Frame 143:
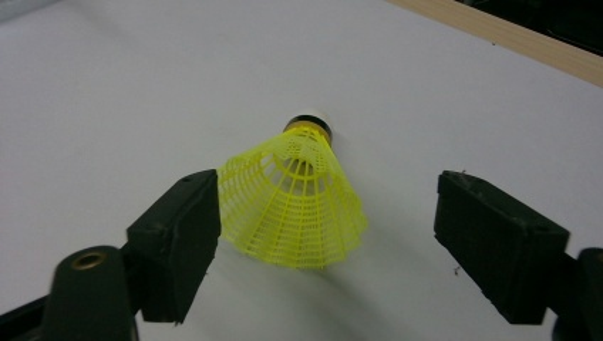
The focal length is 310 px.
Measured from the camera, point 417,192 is 17 cm away.
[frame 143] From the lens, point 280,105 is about 20 cm away.
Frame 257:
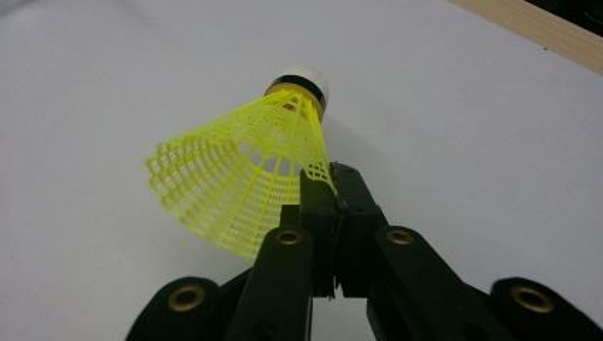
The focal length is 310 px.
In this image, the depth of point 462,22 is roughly 24 cm.
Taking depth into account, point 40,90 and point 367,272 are 23 cm apart.
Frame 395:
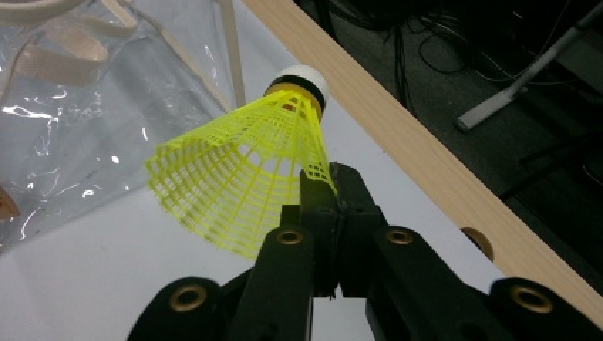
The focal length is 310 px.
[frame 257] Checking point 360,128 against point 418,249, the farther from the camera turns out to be point 360,128.
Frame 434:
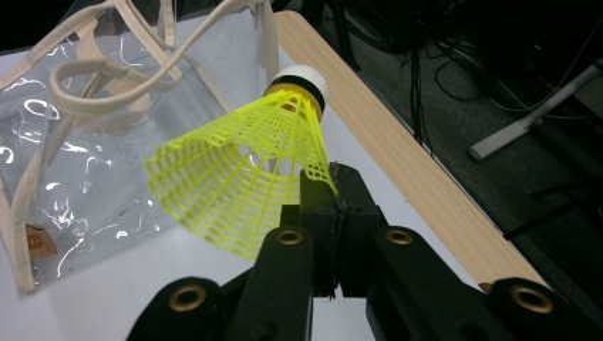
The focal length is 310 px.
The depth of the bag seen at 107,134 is 24 cm.
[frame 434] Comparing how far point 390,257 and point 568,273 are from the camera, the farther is point 568,273.
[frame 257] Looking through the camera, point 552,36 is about 28 cm away.
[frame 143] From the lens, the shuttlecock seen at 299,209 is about 16 cm away.
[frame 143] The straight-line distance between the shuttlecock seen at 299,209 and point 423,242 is 6 cm.
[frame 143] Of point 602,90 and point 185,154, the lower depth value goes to point 185,154.
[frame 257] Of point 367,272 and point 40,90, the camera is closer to point 367,272.
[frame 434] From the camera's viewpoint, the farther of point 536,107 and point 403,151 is point 536,107.
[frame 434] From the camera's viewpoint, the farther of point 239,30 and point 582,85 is point 582,85.
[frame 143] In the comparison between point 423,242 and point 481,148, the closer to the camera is point 423,242.
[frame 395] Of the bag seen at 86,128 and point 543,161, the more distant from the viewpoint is point 543,161.
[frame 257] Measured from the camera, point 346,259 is 8 cm away.
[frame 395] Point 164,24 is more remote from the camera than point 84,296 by 16 cm.
